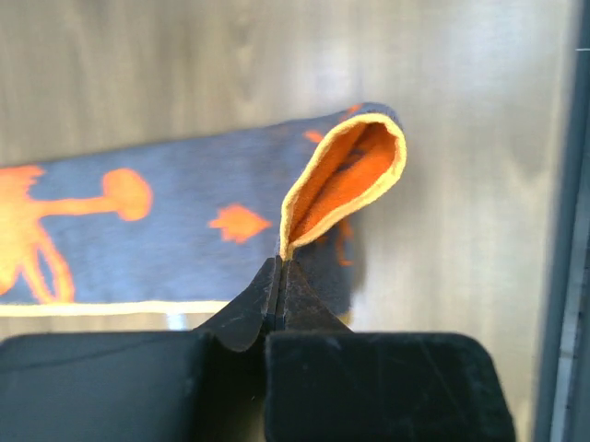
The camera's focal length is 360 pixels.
[request] Distance between the surface at (471, 107) and the surface at (147, 313) please
Answer in m. Just the number.
[reply] 0.276
[request] Is it the case that the surface at (521, 254) is closer to the camera than the surface at (222, 239)? Answer yes or no.
[reply] Yes
[request] depth from camera for the surface at (493, 28)
Answer in m. Just the number.
[reply] 0.197
